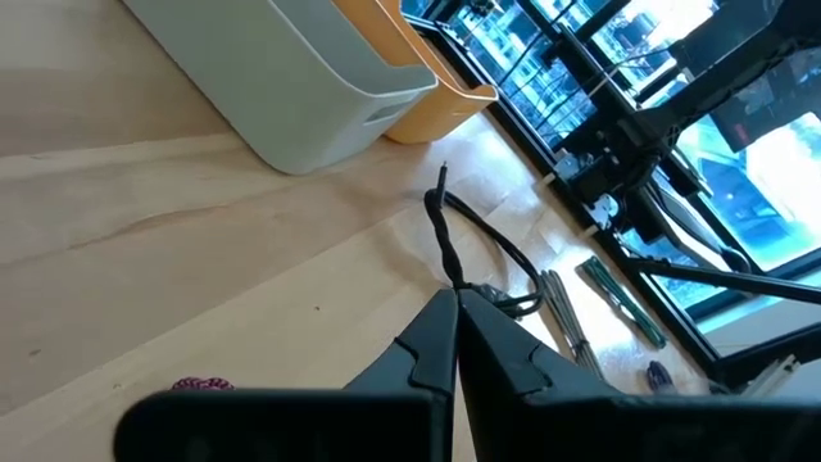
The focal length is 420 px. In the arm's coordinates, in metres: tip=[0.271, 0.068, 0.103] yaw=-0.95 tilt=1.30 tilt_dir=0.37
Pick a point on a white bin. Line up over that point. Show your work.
White bin: at (284, 64)
Going straight down, the gripper lands at: (250, 444)
Offset right in the picture ~ -0.066 m (measured in the arm's xy plane; from this camera angle, the point appears right of the landing spot)
Offset up in the picture ~ 0.158 m
Picture right, in the arm's axes = (cos(yaw), sin(yaw)) = (cos(-0.95), sin(-0.95)) = (0.582, -0.813)
Picture up, in the arm's axes = (-sin(yaw), cos(yaw)) = (0.813, 0.582)
Move = offset right * picture right + offset up * picture up = -0.066 * (0.582, -0.813) + 0.158 * (0.813, 0.582) = (0.090, 0.146) m
New position = tip + move = (0.271, 0.068) + (0.090, 0.146) = (0.361, 0.214) m
Distance to move = sqrt(0.090**2 + 0.146**2) = 0.172 m
Already lined up (within 0.02 m)? 0.172 >= 0.02, so no
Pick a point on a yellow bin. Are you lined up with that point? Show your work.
Yellow bin: at (452, 103)
Going straight down, the gripper lands at: (250, 444)
Offset right in the picture ~ 0.061 m
Offset up in the picture ~ 0.280 m
Picture right, in the arm's axes = (cos(yaw), sin(yaw)) = (cos(-0.95), sin(-0.95)) = (0.582, -0.813)
Picture up, in the arm's axes = (-sin(yaw), cos(yaw)) = (0.813, 0.582)
Move = offset right * picture right + offset up * picture up = 0.061 * (0.582, -0.813) + 0.280 * (0.813, 0.582) = (0.263, 0.113) m
New position = tip + move = (0.271, 0.068) + (0.263, 0.113) = (0.534, 0.181) m
Distance to move = sqrt(0.263**2 + 0.113**2) = 0.286 m
Lined up (within 0.02 m)? 0.286 >= 0.02, so no
